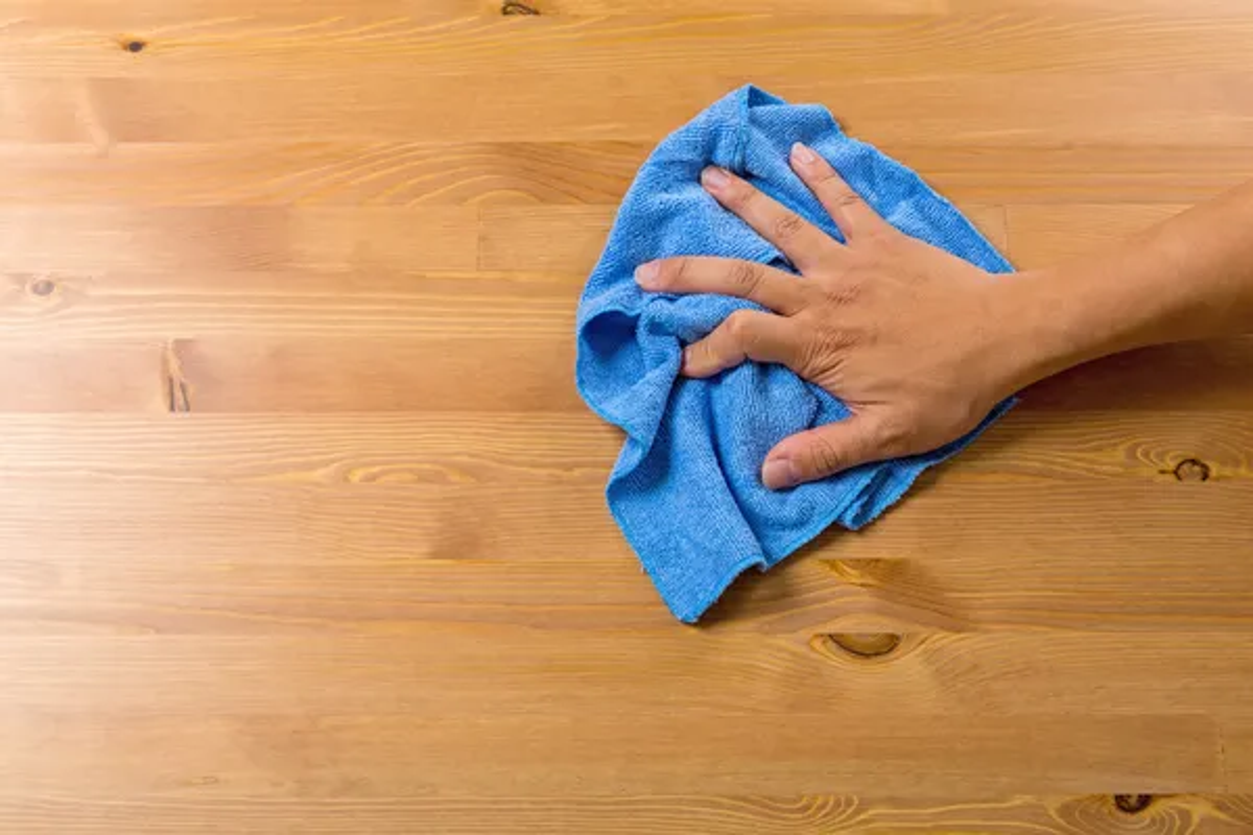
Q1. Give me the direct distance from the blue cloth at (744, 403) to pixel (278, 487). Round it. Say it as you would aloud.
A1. Twenty-four centimetres.

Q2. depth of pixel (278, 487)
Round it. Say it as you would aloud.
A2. Eighty-two centimetres.

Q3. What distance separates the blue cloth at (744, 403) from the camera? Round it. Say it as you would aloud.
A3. Eighty centimetres.

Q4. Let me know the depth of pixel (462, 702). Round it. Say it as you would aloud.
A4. Seventy-nine centimetres.

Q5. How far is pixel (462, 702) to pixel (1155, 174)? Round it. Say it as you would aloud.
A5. Forty-seven centimetres.

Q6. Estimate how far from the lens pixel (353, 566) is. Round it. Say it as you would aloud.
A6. Eighty-one centimetres.

